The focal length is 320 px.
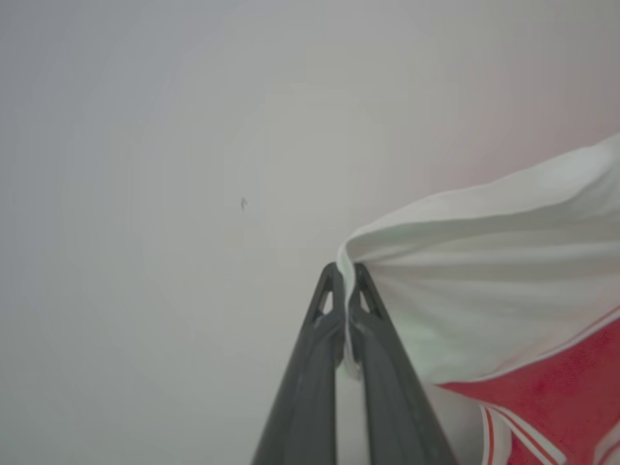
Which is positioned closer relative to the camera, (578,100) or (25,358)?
(578,100)

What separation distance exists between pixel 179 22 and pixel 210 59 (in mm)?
38

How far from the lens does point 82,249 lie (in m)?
0.325

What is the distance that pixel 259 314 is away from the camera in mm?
336

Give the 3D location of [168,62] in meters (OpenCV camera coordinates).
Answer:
(-0.124, -0.148, 0.282)

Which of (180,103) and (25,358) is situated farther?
(25,358)

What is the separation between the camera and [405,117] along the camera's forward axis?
28.3cm

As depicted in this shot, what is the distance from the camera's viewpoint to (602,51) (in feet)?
0.821

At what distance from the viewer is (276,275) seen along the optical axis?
1.062ft

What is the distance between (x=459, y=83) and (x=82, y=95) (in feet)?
1.107

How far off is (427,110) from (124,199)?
0.294 m

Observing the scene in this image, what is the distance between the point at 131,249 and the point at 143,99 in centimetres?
14.2

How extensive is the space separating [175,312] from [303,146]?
0.212 meters

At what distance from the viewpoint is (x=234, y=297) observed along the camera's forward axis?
332 mm

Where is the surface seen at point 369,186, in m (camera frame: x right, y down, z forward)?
(0.055, -0.044, 0.296)

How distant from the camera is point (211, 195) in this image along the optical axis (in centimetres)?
30.8

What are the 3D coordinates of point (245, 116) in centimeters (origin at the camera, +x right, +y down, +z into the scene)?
(-5.9, -10.5, 29.0)

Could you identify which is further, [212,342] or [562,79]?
[212,342]

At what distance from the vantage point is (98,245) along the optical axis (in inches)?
12.76

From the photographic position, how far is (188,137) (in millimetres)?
296

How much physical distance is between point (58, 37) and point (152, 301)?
251mm
